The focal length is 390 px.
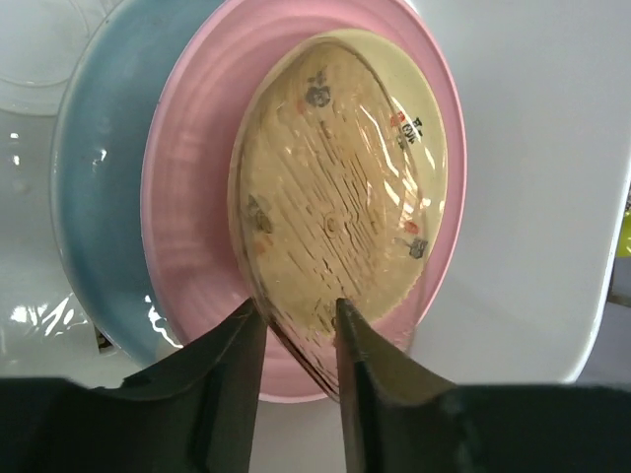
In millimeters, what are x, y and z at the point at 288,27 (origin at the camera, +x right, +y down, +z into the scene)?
(-14, -87, 155)

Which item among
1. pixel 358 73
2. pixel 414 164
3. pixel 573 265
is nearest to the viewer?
pixel 358 73

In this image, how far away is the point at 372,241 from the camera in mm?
215

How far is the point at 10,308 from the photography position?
0.172 meters

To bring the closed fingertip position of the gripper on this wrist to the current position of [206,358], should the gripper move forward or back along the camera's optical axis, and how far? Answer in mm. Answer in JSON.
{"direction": "back", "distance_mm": 63}

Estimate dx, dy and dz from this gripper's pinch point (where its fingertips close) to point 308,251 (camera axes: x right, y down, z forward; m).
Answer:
(0.002, -0.019, 0.029)

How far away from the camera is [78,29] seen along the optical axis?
163mm

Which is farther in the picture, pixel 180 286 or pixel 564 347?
pixel 564 347

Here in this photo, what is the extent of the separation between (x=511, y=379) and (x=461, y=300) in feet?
0.268

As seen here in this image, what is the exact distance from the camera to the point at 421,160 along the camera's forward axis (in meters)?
0.233

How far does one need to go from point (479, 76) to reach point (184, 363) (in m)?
0.280

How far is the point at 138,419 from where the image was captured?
4.4 cm

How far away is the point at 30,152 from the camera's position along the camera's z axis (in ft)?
0.529

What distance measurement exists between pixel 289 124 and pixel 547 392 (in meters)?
0.148

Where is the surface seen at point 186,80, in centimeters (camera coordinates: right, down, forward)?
(-4.5, -5.3, 12.8)

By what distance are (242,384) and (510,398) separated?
2.82 inches

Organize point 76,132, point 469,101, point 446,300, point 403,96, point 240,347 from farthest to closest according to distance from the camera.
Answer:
point 446,300 → point 469,101 → point 403,96 → point 76,132 → point 240,347

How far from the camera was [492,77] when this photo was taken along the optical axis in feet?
0.879

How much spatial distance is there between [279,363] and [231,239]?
0.073 metres

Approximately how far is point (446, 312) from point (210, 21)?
0.258 meters

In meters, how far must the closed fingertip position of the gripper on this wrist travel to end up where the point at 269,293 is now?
0.024

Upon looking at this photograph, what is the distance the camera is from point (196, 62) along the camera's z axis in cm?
13.0

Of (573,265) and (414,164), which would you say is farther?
(573,265)

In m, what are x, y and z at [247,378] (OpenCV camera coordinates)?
(-0.019, 0.036, 0.098)

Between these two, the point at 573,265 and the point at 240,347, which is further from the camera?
the point at 573,265

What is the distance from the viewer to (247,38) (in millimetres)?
146

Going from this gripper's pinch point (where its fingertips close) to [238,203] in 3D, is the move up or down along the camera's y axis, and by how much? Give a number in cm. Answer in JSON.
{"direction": "up", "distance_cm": 3.9}
